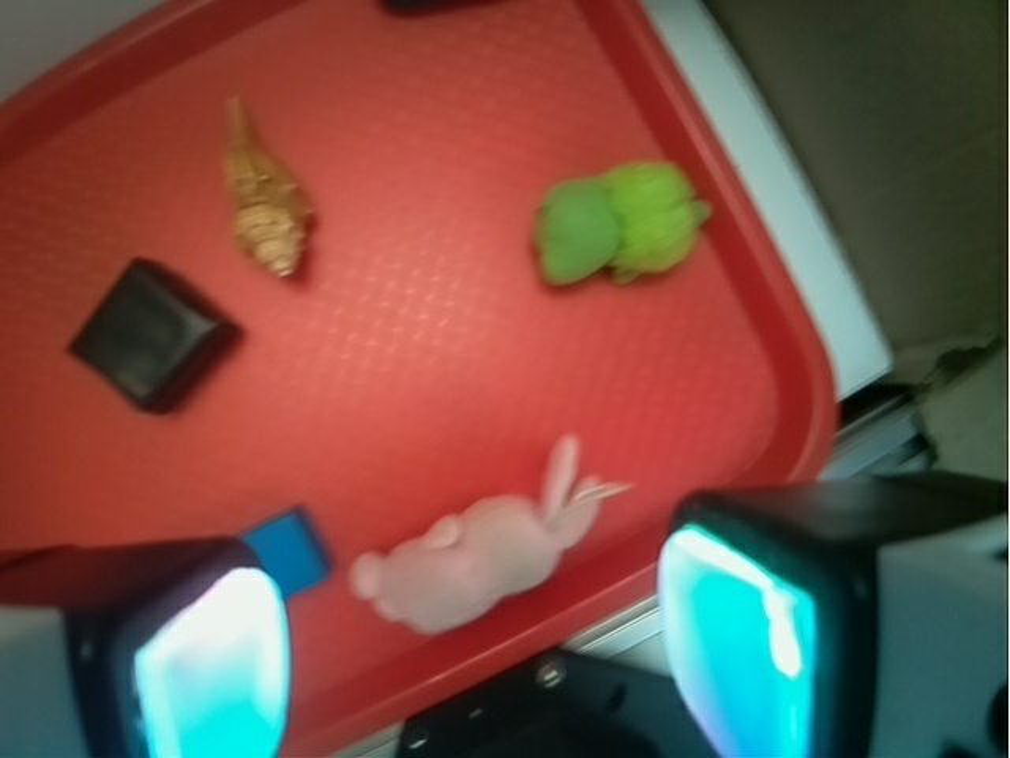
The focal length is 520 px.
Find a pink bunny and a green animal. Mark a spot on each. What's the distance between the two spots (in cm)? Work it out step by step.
Pink bunny: at (475, 553), depth ~ 18.0 cm
Green animal: at (619, 218), depth ~ 18.9 cm
Difference in the image plane ~ 13.0 cm
Depth difference = 18.9 - 18.0 = 0.9 cm
Total distance = sqrt(difference in the image plane**2 + depth difference**2) = sqrt(13.0**2 + 0.9**2) = 13.0 cm
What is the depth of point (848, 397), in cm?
23.5
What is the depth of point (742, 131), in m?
0.23
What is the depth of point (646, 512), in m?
0.22
